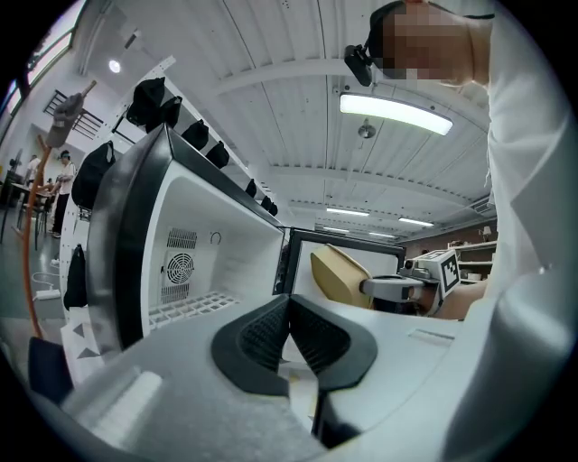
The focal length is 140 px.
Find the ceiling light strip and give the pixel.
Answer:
[396,114]

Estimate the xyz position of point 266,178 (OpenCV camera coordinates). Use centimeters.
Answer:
(-48.1, -113.2, 293.6)

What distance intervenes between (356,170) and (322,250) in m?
2.82

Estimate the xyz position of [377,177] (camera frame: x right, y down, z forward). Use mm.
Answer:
(1797, -1039, 2385)

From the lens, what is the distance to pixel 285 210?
15.037 ft

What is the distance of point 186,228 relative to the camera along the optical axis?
0.31 m

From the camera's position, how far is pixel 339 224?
477.1 cm

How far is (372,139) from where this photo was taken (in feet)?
5.27

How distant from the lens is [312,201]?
437.3cm

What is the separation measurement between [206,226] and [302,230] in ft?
0.98

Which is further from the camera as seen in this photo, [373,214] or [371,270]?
[373,214]

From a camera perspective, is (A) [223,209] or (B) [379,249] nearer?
(A) [223,209]

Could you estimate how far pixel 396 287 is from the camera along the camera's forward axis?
0.16 metres

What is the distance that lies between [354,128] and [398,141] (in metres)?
0.71

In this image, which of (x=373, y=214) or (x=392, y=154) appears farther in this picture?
(x=373, y=214)

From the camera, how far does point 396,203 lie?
10.557 feet

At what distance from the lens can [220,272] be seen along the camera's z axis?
437 mm

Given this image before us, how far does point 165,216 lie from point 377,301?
0.46 meters
